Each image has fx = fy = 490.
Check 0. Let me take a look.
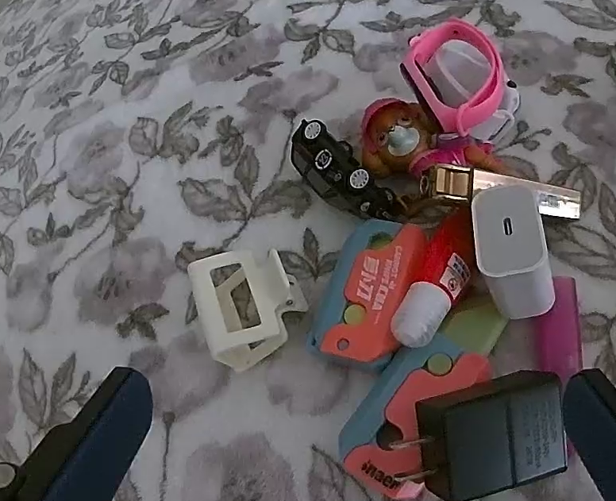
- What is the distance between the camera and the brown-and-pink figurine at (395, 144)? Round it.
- 24 cm from the camera.
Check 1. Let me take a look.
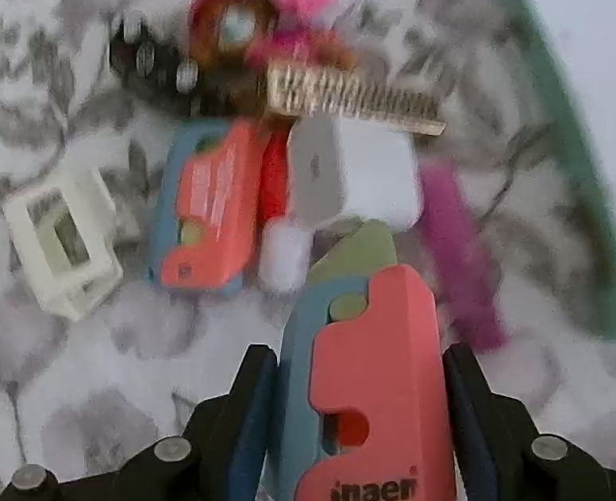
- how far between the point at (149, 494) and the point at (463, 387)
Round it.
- ~6 cm
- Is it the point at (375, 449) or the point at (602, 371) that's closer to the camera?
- Should be the point at (375, 449).
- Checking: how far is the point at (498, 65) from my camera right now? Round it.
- Approximately 22 cm.
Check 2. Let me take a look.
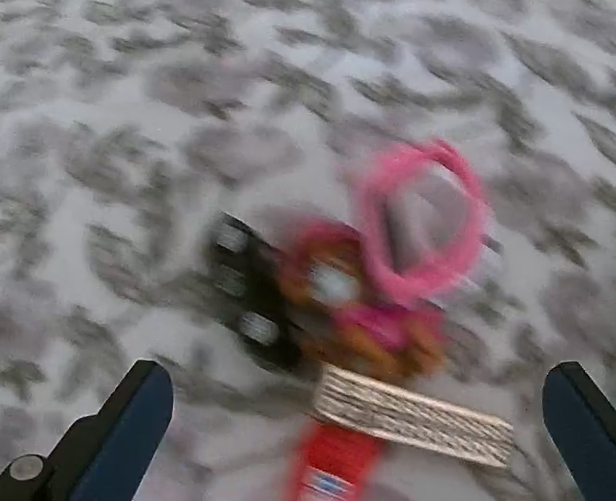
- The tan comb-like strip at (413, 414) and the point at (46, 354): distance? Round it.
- Approximately 19 cm.
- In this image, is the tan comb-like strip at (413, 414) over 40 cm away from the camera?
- no
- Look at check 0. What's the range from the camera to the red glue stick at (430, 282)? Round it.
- Its depth is about 20 cm.
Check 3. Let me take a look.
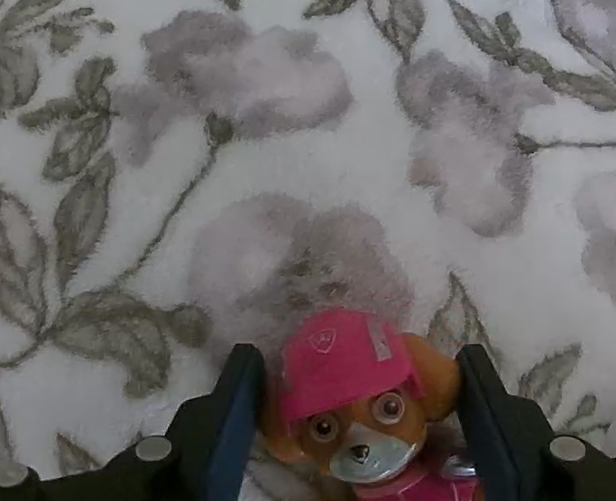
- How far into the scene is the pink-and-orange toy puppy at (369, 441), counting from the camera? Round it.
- The camera is 10 cm from the pink-and-orange toy puppy at (369, 441).
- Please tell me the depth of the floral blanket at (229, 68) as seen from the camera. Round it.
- 14 cm from the camera.
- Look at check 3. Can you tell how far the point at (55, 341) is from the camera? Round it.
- 12 cm from the camera.
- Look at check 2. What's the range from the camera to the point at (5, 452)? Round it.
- The depth is 20 cm.
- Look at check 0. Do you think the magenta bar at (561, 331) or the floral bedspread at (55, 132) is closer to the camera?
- The magenta bar.
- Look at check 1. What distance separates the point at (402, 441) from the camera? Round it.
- Around 9 cm.
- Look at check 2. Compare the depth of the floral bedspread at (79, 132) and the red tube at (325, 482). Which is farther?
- The floral bedspread is further away.
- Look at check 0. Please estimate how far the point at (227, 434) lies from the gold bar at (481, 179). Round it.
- Estimated: 17 cm.
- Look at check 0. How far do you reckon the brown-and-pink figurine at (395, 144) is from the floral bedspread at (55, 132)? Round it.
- roughly 31 cm
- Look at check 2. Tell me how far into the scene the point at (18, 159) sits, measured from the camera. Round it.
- About 30 cm from the camera.
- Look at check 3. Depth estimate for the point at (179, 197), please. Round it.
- The point at (179, 197) sits about 13 cm away.
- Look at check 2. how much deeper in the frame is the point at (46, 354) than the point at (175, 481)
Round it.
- By about 3 cm.
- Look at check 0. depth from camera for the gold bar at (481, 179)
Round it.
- 20 cm or so.
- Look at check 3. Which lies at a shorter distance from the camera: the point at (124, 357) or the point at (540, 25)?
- It looks like the point at (124, 357) is nearer.
